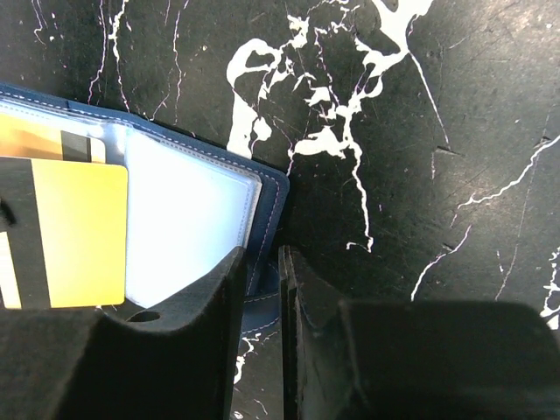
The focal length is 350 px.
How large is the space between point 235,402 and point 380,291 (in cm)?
13.0

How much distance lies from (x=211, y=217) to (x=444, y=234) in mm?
94

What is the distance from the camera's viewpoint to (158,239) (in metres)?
0.164

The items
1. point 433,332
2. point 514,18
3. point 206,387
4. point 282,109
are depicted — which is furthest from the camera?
point 282,109

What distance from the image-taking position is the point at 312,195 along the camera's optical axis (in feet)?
0.449

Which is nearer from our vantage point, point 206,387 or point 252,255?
point 206,387

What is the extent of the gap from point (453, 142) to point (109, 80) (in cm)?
13.7

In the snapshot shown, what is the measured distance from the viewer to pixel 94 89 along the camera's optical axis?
149 millimetres

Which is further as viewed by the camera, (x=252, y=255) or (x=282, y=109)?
(x=252, y=255)

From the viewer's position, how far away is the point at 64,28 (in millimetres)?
141

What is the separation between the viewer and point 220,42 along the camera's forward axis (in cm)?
12.3

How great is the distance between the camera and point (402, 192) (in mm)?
125

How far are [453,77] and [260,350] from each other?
155mm

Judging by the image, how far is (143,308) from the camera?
0.190m

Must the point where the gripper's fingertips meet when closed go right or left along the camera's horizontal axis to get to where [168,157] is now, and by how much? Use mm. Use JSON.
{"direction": "left", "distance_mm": 39}

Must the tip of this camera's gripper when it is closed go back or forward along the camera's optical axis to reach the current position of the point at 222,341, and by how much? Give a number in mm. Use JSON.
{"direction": "back", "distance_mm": 65}

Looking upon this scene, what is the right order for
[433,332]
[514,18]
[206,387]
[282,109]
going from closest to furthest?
[433,332] → [206,387] → [514,18] → [282,109]

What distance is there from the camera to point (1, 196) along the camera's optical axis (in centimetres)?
14.0

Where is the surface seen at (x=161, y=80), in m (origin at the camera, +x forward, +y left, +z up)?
(0.137, 0.048, 0.053)

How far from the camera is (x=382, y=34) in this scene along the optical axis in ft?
0.347

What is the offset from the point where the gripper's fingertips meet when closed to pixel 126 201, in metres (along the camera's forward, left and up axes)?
(0.010, 0.063, 0.022)

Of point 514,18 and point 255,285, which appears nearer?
point 514,18

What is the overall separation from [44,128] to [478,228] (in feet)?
0.586

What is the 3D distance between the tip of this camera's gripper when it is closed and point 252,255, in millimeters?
5

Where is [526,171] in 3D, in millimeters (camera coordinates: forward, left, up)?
(109, -79, 14)

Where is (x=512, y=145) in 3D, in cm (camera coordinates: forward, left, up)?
(10.7, -7.3, 2.1)
